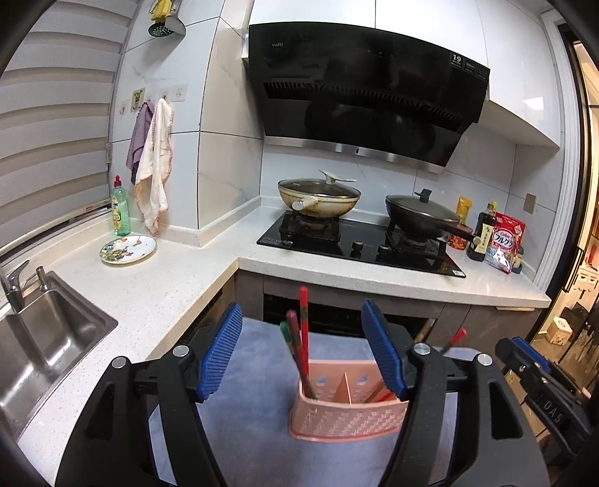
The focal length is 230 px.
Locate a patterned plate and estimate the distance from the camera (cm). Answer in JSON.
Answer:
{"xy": [128, 249], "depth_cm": 57.5}

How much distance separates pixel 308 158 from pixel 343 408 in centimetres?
106.9

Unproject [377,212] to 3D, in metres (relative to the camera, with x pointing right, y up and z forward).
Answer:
(0.393, 0.158, 1.124)

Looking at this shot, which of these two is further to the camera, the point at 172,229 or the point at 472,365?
the point at 172,229

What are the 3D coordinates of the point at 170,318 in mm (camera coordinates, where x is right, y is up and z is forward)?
(-256, -148, 386)

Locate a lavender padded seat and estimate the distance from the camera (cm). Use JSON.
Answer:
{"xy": [258, 375], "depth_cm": 36.4}

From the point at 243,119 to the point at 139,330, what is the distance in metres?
0.81

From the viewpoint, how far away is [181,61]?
470 mm

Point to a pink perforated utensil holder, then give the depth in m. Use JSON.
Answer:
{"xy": [348, 412], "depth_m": 0.210}

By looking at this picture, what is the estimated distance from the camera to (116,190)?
0.62 meters

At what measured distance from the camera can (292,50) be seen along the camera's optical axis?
589mm

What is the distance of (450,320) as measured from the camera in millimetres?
638

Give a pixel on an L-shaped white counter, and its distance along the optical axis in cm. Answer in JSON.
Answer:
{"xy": [157, 285], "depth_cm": 47.0}

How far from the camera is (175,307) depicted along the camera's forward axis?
0.42 metres

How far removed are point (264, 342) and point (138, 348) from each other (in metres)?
0.25

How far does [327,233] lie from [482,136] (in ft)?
3.40

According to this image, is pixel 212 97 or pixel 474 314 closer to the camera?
pixel 212 97

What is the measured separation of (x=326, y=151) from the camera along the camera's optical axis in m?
1.06

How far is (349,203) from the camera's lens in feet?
2.60

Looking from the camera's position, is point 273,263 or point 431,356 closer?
point 431,356

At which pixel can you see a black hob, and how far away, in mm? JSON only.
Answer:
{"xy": [359, 244], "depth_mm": 745}

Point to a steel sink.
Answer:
[45,337]

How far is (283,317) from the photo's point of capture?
74.2cm
